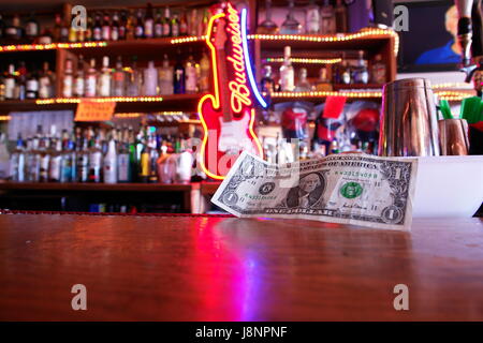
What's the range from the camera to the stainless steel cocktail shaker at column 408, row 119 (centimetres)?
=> 70.4 centimetres.
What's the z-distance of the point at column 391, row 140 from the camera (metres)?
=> 0.720 metres.
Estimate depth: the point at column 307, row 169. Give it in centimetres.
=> 64.7 centimetres.
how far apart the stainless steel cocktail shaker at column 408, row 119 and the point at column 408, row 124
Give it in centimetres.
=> 0.8 centimetres.
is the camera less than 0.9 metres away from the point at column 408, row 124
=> Yes.
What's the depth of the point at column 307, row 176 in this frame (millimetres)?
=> 642 millimetres.
